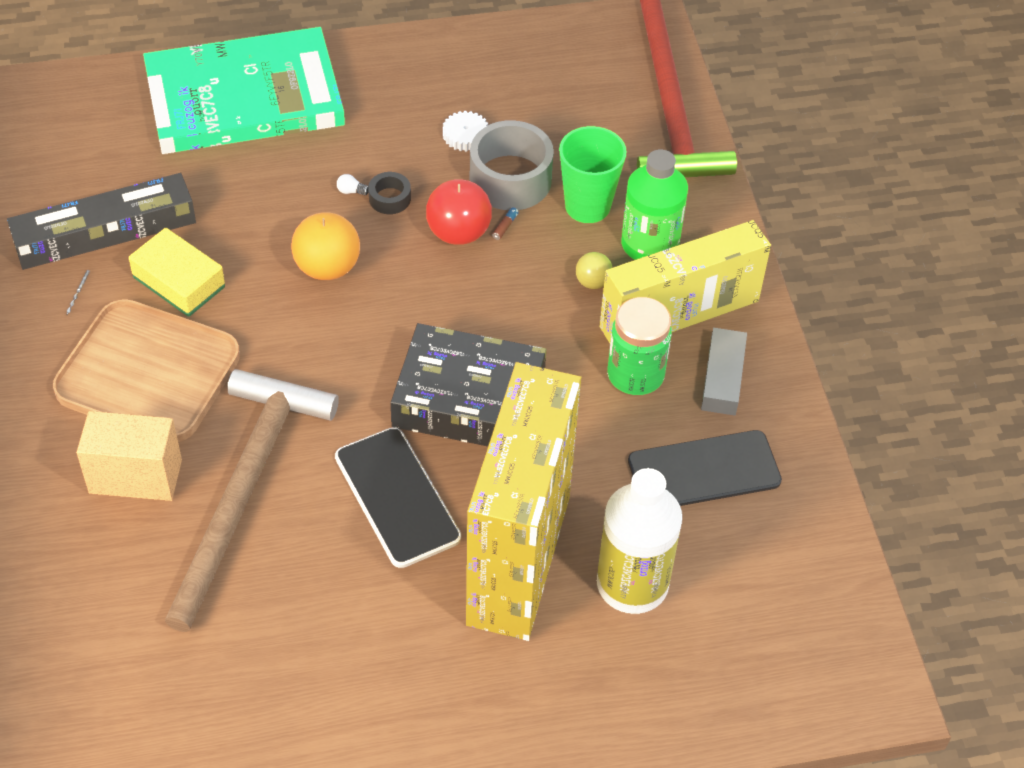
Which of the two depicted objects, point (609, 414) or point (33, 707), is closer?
point (33, 707)

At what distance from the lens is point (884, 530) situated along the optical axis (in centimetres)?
264.1

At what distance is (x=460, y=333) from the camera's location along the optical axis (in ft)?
5.985

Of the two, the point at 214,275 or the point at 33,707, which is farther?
the point at 214,275

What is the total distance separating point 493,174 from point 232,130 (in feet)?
1.021

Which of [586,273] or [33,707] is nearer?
[33,707]

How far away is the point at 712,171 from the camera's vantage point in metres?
2.009

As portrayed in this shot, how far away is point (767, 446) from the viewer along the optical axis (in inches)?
70.60

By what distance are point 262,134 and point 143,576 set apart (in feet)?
1.921

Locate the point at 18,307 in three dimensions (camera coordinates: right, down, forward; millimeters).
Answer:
(-524, -81, 1884)

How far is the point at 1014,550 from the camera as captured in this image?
8.617 ft

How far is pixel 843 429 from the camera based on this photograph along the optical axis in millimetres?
2749

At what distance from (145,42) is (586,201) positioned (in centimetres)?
153.9

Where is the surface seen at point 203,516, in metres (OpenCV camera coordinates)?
(-0.302, 0.130, 1.736)

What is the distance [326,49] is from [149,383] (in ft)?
1.655

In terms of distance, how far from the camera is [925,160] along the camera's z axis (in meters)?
3.097

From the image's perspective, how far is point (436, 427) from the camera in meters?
1.787
